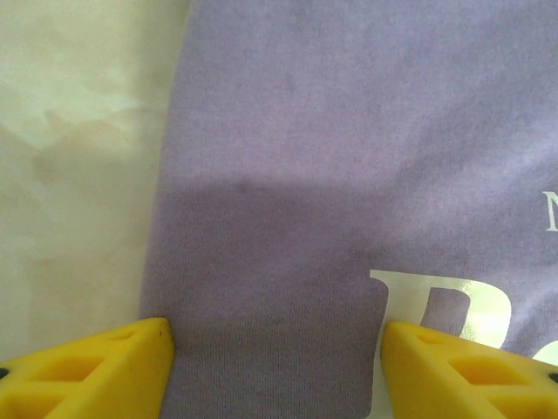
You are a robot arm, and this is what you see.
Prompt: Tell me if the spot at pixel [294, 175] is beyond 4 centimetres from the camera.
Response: yes

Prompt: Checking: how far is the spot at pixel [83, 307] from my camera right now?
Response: about 9.1 centimetres

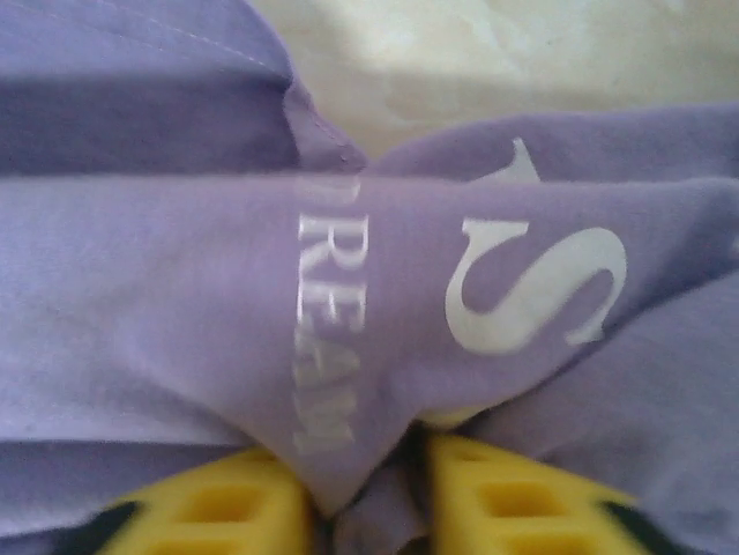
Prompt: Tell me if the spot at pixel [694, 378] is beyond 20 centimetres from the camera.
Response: no

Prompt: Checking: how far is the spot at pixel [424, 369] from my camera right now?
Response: about 7.8 centimetres

